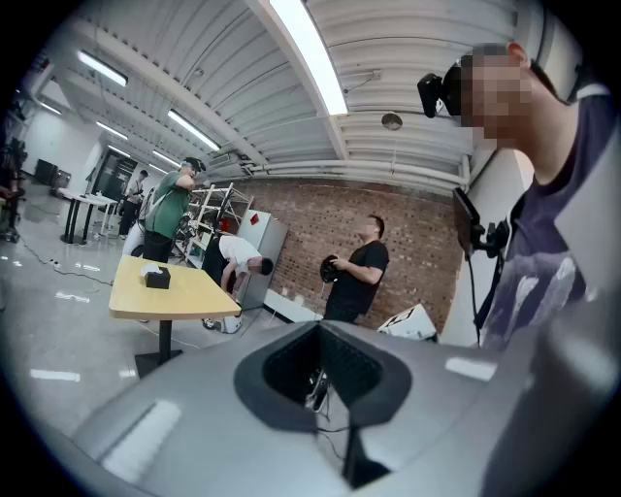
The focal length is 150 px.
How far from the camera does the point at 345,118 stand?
58.43 inches

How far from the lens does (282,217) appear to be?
263.4cm

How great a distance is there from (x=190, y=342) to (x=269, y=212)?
8.027ft

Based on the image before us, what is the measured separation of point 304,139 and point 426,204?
2.13 m

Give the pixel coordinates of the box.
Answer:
[155, 277]

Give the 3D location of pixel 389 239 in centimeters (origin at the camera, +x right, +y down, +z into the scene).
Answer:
(100.7, -11.5, 182.1)

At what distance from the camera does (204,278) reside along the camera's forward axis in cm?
88.5

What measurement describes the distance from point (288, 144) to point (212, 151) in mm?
2382

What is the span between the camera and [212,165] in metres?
3.17

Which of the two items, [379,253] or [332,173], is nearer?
[379,253]

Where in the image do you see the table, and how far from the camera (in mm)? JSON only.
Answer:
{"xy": [183, 299], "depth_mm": 536}

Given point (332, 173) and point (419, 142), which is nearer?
point (419, 142)

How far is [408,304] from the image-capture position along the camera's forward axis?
156.8 centimetres

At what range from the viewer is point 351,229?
206.3 centimetres

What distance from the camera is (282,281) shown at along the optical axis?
2356 millimetres

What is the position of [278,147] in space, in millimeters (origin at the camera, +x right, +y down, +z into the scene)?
(-665, -1934, 2446)

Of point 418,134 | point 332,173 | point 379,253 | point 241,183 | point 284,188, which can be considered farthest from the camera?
point 241,183

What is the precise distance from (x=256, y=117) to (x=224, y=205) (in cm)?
151.4

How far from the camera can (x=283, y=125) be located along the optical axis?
74.10 inches
